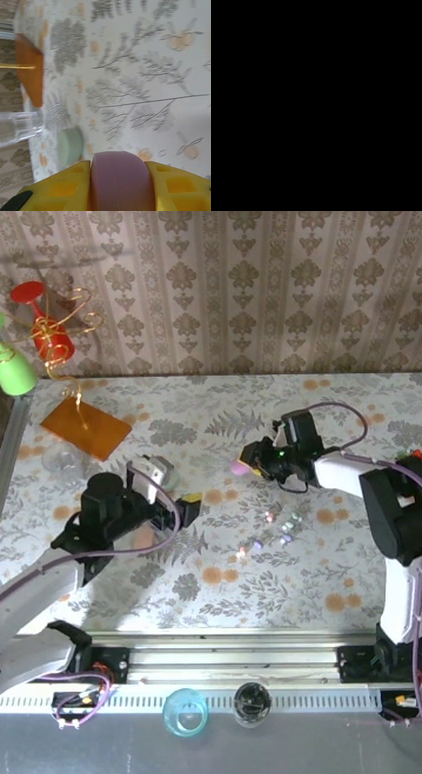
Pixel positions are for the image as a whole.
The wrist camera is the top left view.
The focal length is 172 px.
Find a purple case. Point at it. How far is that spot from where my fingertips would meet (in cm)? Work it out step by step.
Where the fingertips would meet: pixel (120, 170), depth ≈ 9.3 cm
Purple case: pixel (118, 180), depth ≈ 7.3 cm
Forward = object depth - fingertip depth = 7.3 - 9.3 = -2.0 cm
Right of the fingertips ≈ -0.1 cm
Down from the fingertips ≈ -0.4 cm
Straight-line distance = √(forward² + right² + down²) = √((-2.0)² + (-0.1)² + (-0.4)²) = 2.0 cm
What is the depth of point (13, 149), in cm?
61.9
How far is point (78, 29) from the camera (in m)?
0.224
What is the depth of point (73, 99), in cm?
25.8
